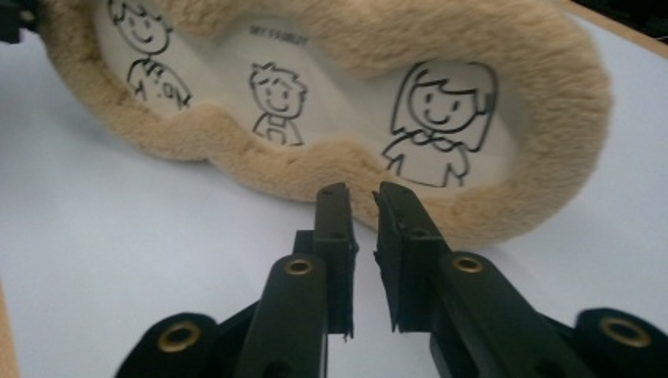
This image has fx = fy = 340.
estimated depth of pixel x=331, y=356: 169 mm.
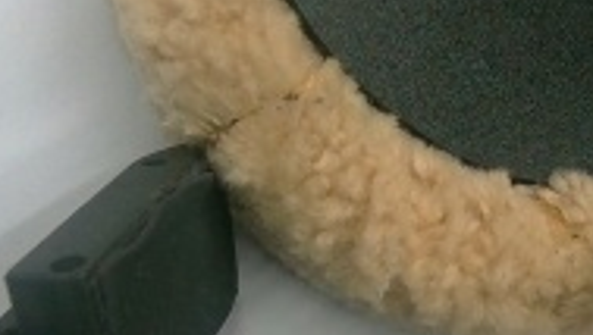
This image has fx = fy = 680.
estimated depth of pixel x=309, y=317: 108 mm.
